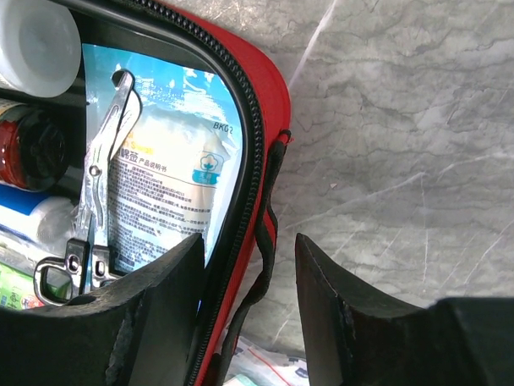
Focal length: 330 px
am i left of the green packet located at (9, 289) no
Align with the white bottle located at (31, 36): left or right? left
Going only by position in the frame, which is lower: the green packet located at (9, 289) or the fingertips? the green packet located at (9, 289)
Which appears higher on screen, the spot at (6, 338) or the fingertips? the fingertips
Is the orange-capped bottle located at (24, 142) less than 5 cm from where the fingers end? no
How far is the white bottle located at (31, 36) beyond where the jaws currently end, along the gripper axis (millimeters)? 62 mm
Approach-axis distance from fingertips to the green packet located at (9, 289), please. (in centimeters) 0.7 cm
